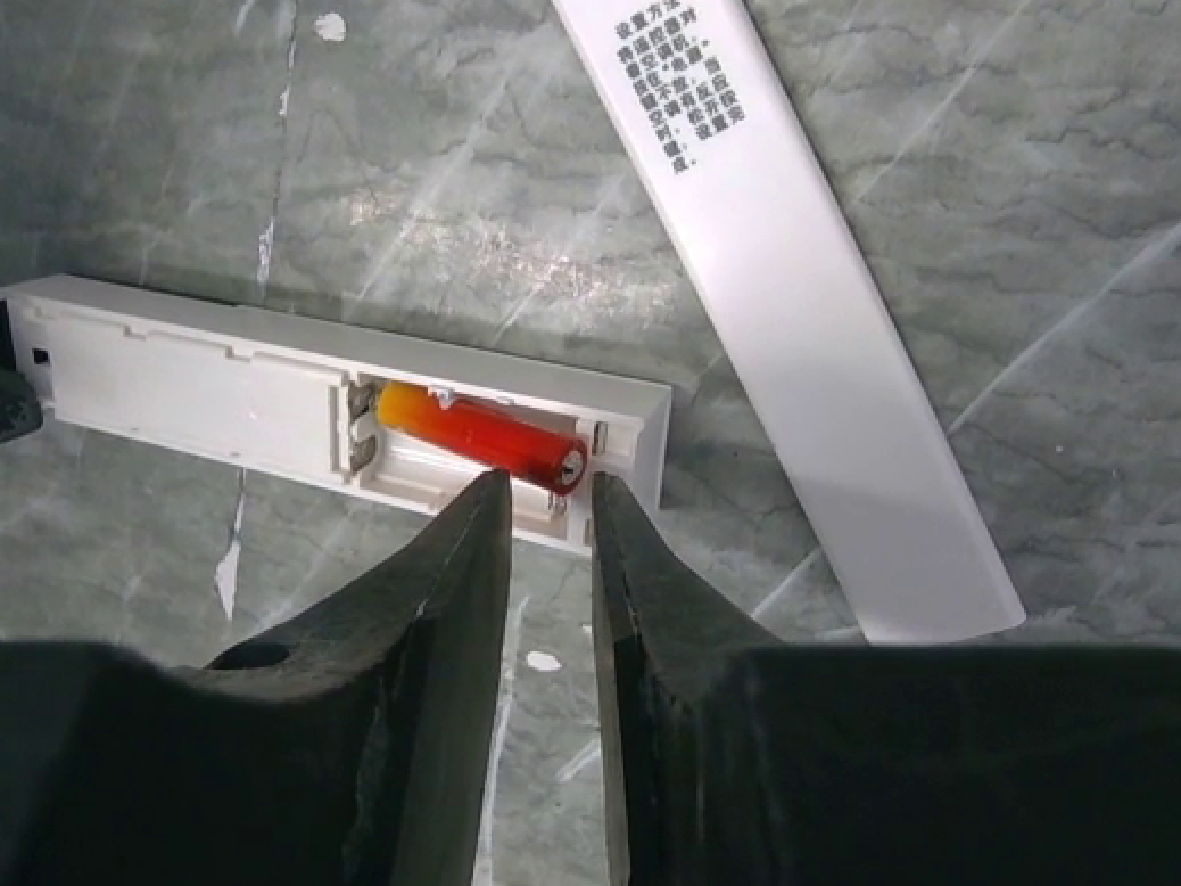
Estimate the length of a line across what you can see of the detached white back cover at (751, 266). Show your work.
Actual size ≈ 2.8 cm
Edge pixels: (699, 291), (845, 222)
Size in the image = √((845 - 699)² + (291 - 222)²) = 161 px
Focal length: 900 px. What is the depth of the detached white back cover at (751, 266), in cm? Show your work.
Distance from the camera = focal length × actual size / size in the image = 900 × 2.8 / 161 = 15.7 cm
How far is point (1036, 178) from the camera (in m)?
0.143
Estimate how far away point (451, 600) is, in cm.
9.0
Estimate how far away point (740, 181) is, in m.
0.153
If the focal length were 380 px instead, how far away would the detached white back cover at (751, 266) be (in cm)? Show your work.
Distance from the camera = focal length × actual size / size in the image = 380 × 2.8 / 161 = 6.6 cm
